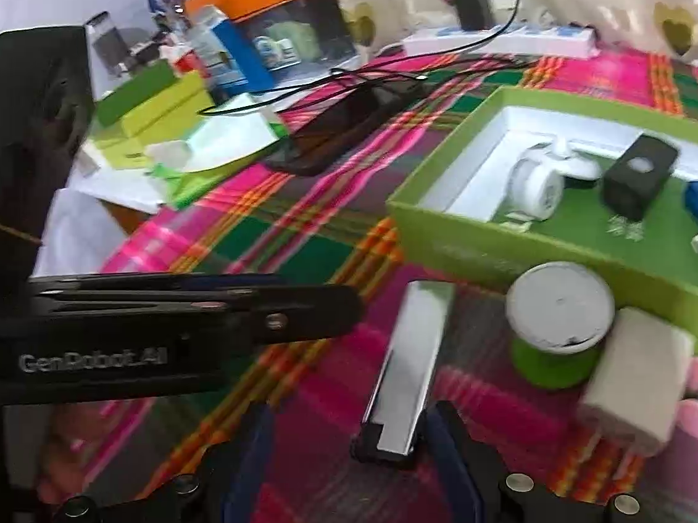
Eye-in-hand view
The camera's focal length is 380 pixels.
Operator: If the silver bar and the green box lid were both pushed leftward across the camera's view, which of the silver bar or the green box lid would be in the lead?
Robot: the silver bar
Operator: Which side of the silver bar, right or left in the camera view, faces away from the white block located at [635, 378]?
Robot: left
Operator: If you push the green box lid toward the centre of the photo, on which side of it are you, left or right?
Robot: right
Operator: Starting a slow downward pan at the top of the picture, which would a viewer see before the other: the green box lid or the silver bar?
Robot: the green box lid
